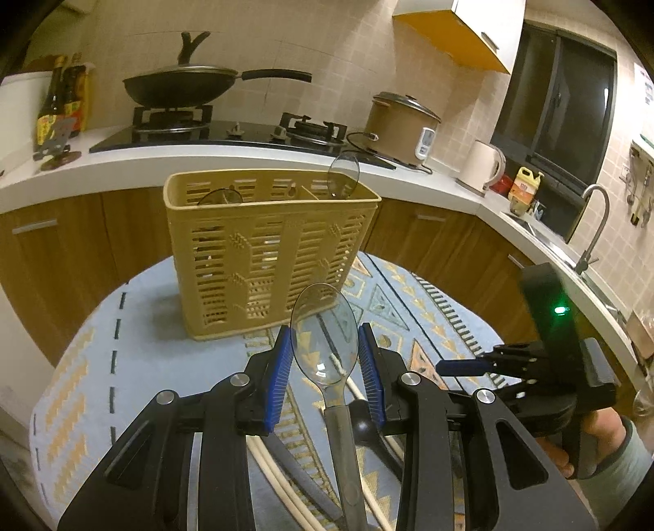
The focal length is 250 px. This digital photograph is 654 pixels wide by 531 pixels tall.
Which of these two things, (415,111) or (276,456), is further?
(415,111)

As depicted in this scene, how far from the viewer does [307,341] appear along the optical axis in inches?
4.94

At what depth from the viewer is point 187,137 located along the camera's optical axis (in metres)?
0.397

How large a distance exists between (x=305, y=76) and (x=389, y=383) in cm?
63.4

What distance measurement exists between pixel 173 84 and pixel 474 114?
1336mm

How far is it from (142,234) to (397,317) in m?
0.442

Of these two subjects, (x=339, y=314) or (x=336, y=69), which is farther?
(x=336, y=69)

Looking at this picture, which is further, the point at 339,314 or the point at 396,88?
the point at 396,88

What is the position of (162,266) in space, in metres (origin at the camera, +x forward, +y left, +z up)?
(0.279, 0.214, 0.006)

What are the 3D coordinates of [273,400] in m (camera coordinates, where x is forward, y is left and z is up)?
(0.073, 0.018, -0.043)

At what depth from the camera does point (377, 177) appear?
1.644 ft

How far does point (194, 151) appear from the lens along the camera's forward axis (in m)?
0.338

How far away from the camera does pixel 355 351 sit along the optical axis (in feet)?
0.421

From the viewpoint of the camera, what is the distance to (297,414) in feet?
0.629

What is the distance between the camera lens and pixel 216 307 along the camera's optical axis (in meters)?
0.209

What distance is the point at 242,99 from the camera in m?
0.729

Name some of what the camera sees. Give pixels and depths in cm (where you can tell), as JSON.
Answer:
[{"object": "wok", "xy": [180, 86], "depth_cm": 36.5}, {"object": "tan slotted utensil basket", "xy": [270, 253], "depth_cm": 19.7}, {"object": "kettle", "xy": [480, 168], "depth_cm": 88.3}, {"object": "clear plastic spoon", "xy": [323, 335]}, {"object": "rice cooker", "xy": [399, 123], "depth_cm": 72.8}]

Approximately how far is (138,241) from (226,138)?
0.259m
